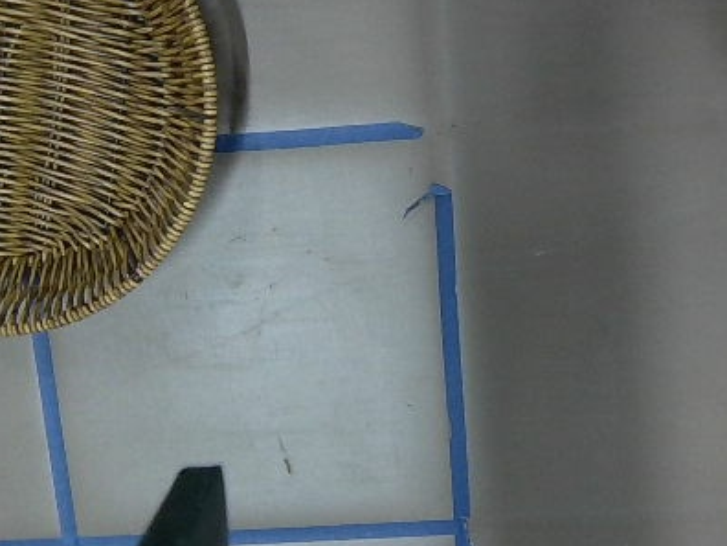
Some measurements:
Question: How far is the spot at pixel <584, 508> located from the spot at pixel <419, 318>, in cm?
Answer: 16 centimeters

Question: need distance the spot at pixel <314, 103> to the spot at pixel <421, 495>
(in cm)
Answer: 25 centimeters

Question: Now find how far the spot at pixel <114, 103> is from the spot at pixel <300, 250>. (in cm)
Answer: 13 centimeters

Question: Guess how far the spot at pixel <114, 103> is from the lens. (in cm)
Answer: 47 centimeters

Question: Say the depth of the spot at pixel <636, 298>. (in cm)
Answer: 49 centimeters

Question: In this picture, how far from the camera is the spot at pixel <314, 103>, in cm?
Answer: 47 centimeters

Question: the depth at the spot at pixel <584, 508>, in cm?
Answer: 53 centimeters

